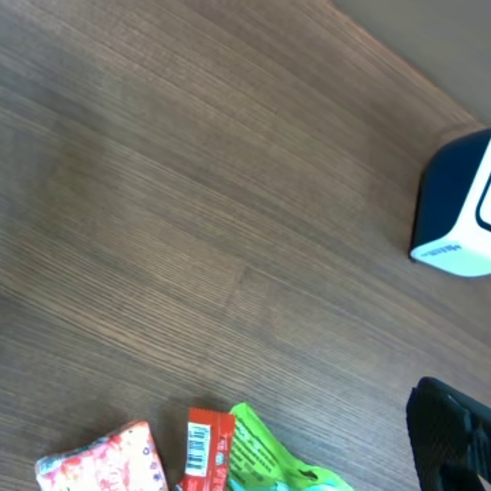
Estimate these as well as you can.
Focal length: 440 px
Does going left move the gripper toward the green packet at (266, 469)?
1: No 2: Yes
1
Relative to the gripper, is the small red-and-white packet at (212, 424) on the right or the left in this photo?
1: right 2: left
1
Would the fingertips undershoot the small red-and-white packet at (212, 424) if the gripper advanced 30 cm?
1: No 2: Yes
1
Would a 40 cm advance along the gripper axis move the fingertips beyond the level of the green packet at (266, 469)?
1: No 2: Yes
2
